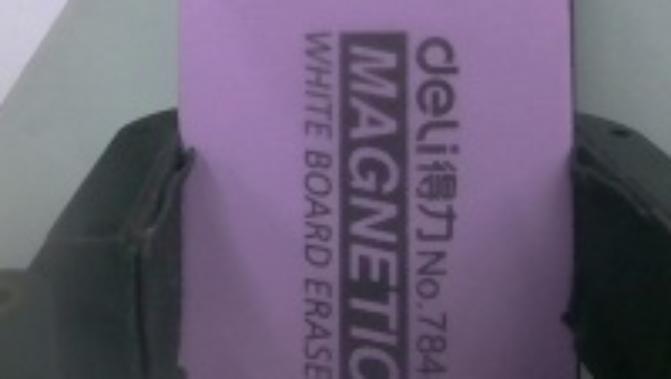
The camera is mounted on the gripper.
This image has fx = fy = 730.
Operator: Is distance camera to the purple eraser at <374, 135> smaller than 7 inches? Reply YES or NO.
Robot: YES.
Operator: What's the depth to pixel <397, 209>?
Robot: I'd estimate 87 millimeters.
